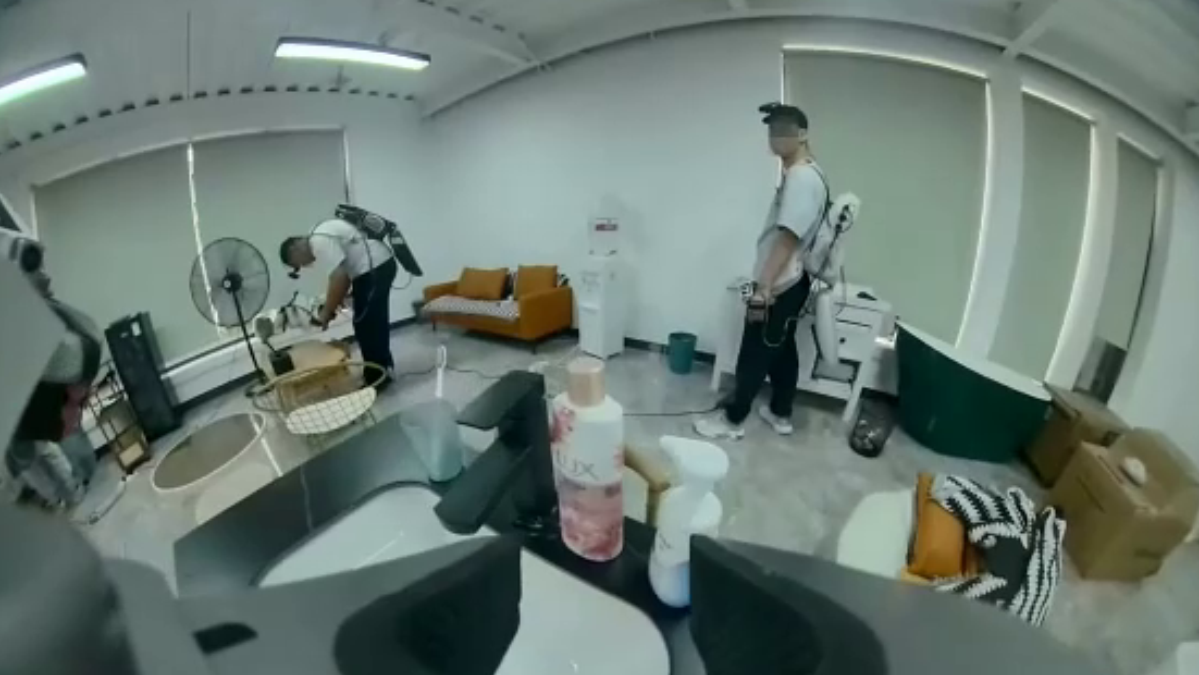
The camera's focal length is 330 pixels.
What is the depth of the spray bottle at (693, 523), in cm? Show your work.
Actual size ≈ 4.8 cm
Edges: (657, 520), (718, 525)
Size in pixels = √((718 − 657)² + (525 − 520)²) = 61 px
Distance from the camera = focal length × actual size / size in pixels = 330 × 4.8 / 61 = 26.0 cm
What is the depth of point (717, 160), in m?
2.075
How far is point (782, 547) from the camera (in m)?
1.111
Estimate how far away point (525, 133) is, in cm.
268.7
